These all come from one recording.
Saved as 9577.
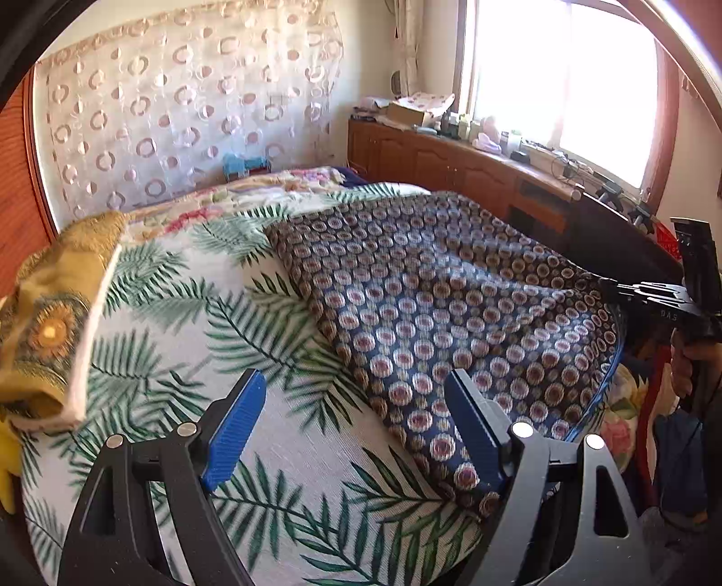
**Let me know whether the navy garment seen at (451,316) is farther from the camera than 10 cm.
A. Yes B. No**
A

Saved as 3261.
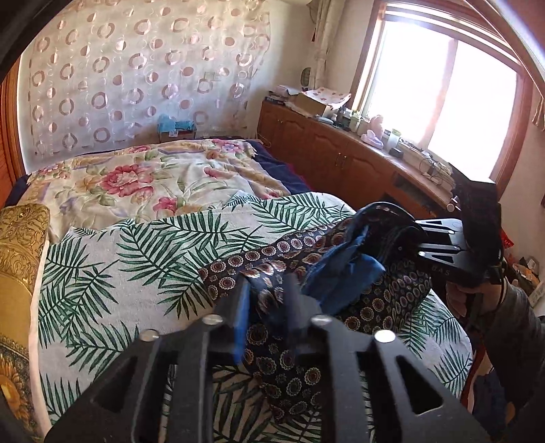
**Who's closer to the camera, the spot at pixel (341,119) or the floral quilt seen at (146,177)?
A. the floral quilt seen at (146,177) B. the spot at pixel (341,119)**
A

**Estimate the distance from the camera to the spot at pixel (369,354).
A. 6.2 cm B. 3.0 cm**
A

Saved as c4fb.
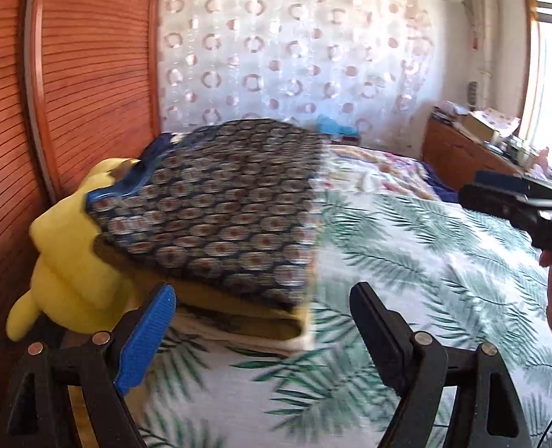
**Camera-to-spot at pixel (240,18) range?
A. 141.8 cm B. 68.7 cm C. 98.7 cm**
A

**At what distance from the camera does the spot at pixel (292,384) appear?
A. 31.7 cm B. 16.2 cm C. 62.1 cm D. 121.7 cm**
B

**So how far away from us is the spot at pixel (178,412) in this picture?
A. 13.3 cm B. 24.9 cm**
A

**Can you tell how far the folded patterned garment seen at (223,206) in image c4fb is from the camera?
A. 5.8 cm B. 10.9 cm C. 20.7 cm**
C

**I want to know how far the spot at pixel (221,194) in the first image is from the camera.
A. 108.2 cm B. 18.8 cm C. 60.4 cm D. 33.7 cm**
A

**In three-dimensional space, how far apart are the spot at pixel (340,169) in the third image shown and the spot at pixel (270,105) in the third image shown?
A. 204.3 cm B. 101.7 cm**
B

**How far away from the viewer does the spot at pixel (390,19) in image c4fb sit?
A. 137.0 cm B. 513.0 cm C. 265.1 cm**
A

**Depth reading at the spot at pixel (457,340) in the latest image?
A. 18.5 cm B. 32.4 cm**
A

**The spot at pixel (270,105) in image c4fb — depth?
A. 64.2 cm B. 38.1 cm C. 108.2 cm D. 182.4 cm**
D

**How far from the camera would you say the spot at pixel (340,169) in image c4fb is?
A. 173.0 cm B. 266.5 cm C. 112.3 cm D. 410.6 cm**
C

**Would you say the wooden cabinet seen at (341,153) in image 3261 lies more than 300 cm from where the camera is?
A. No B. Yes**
A

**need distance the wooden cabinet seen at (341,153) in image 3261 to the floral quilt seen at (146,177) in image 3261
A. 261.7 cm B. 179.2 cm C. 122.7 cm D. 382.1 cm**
C

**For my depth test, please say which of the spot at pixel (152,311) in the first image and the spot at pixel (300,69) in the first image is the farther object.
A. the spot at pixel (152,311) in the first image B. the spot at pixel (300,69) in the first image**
B

